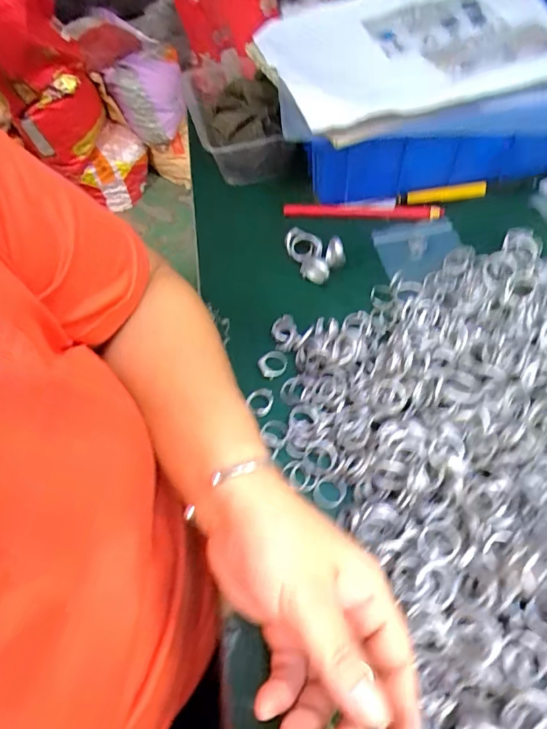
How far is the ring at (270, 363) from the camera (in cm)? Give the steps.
Edges: (260, 371), (286, 358)
Physical span ≈ 2.5 cm
Span in the image = sqrt((286 - 260)^2 + (371 - 358)^2) = 29 px
Focal length ≈ 460 px
Depth = focal length * physical span / span in the image = 460 * 2.5 / 29 = 39.7 cm
